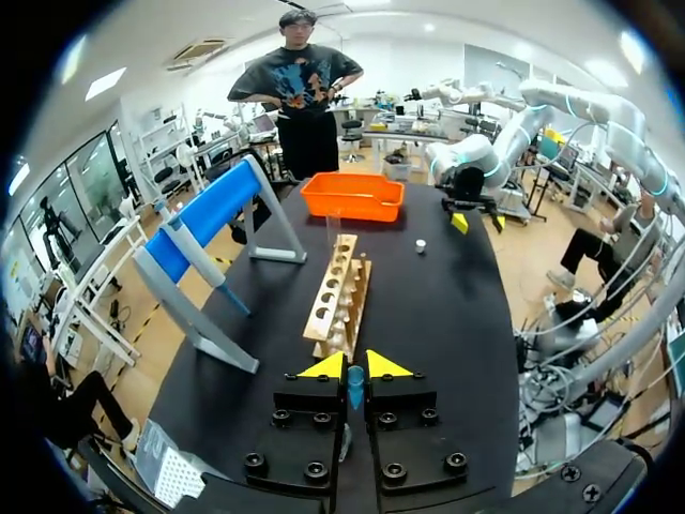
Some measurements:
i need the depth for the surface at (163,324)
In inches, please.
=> Roughly 50.4in.
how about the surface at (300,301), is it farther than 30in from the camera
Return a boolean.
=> false
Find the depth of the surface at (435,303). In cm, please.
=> Maybe 44.0cm.
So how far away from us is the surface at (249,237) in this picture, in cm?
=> Its depth is about 52.8cm.
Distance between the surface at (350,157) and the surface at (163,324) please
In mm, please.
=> It comes to 3158mm.
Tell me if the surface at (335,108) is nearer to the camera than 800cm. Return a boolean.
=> true
